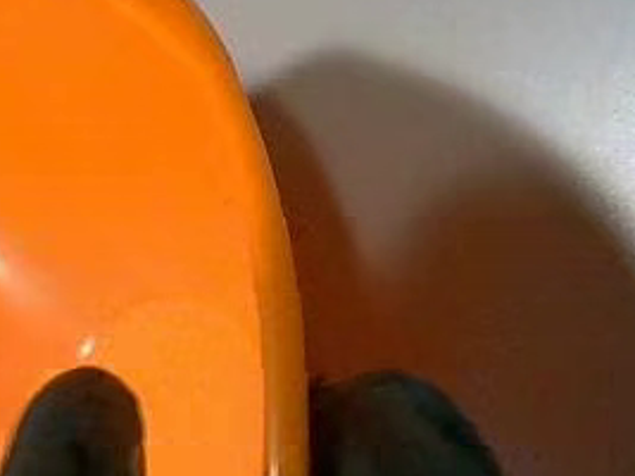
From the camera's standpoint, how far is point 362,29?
0.566ft

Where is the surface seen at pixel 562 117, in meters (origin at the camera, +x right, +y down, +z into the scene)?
(0.032, -0.015, 0.136)

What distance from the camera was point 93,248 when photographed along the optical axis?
0.199 meters

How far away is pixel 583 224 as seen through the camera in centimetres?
12.9

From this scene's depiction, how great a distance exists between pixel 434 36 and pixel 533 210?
1.48 inches

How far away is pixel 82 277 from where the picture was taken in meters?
0.206

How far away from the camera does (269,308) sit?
0.297 feet

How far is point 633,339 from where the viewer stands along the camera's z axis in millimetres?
120

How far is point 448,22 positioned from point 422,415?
0.294 ft

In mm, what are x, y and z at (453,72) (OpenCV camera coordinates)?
(20, -25, 154)

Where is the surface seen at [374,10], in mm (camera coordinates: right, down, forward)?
(9, -38, 171)

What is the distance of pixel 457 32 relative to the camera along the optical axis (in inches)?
6.09

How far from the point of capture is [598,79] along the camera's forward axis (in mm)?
134

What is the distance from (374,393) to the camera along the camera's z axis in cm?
8.5

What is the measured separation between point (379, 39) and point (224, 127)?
0.073 metres
